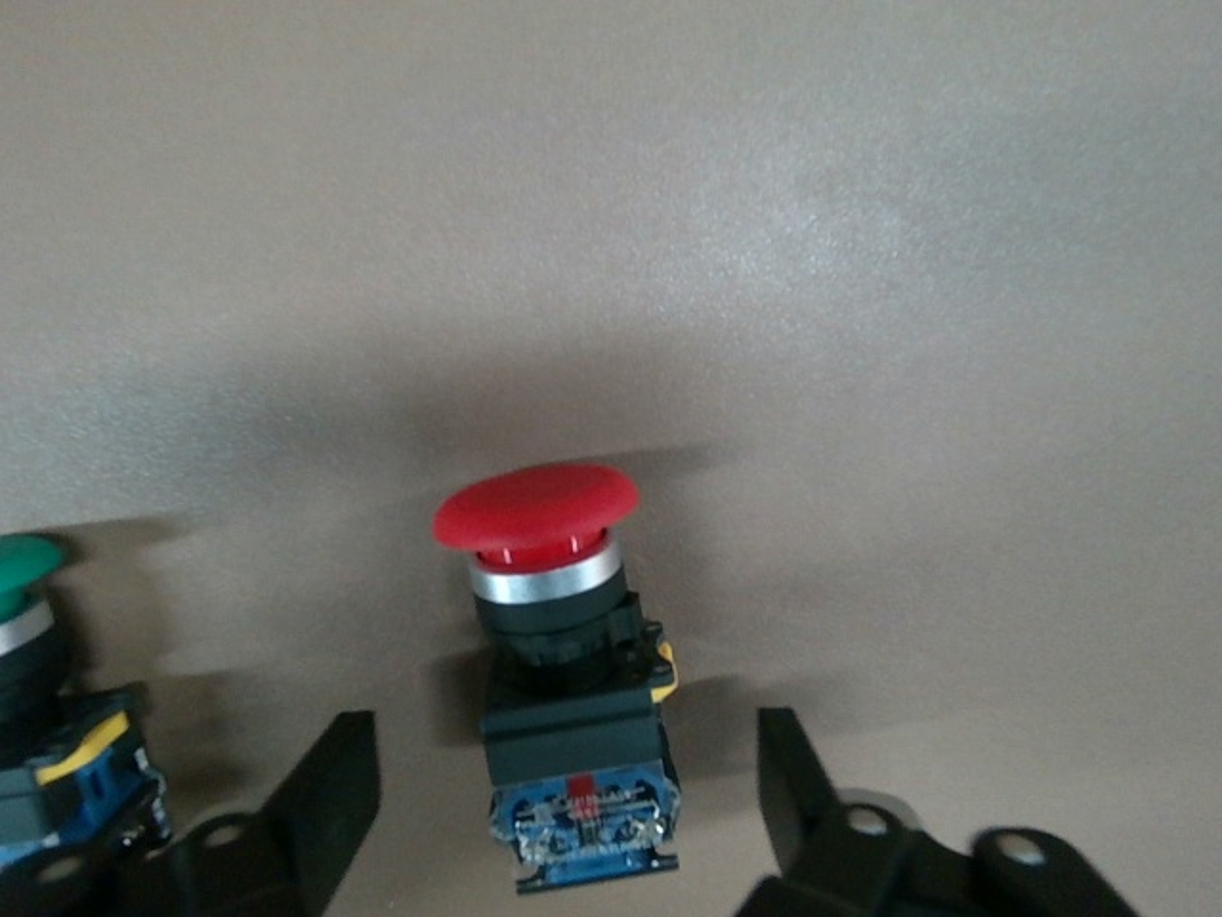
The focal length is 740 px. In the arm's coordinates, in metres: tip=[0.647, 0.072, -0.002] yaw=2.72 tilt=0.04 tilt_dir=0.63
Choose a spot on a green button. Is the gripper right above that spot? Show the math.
Green button: pixel (27, 558)
Going straight down, the gripper lands at: (566, 730)
Error right in the picture ~ -0.110 m
Error up in the picture ~ 0.043 m
Picture right, in the arm's axes = (cos(yaw), sin(yaw)) = (cos(2.72), sin(2.72)) = (-0.912, 0.409)
Picture up, in the arm's axes = (-sin(yaw), cos(yaw)) = (-0.409, -0.912)
Move = error right * picture right + error up * picture up = -0.110 * (-0.912, 0.409) + 0.043 * (-0.409, -0.912) = (0.083, -0.084) m
New position = tip + move = (0.647, 0.072) + (0.083, -0.084) = (0.730, -0.012) m
Length of the move = sqrt(0.083**2 + (-0.084)**2) = 0.118 m
Lined up (within 0.02 m)? 0.118 >= 0.02, so no
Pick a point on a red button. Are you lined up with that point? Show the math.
Red button: pixel (541, 516)
Going straight down, the gripper lands at: (566, 730)
Error right in the picture ~ -0.002 m
Error up in the picture ~ 0.053 m
Picture right, in the arm's axes = (cos(yaw), sin(yaw)) = (cos(2.72), sin(2.72)) = (-0.912, 0.409)
Picture up, in the arm's axes = (-sin(yaw), cos(yaw)) = (-0.409, -0.912)
Move = error right * picture right + error up * picture up = -0.002 * (-0.912, 0.409) + 0.053 * (-0.409, -0.912) = (-0.020, -0.049) m
New position = tip + move = (0.647, 0.072) + (-0.020, -0.049) = (0.627, 0.023) m
Length of the move = sqrt((-0.020)**2 + (-0.049)**2) = 0.053 m
Lined up (within 0.02 m)? 0.053 >= 0.02, so no
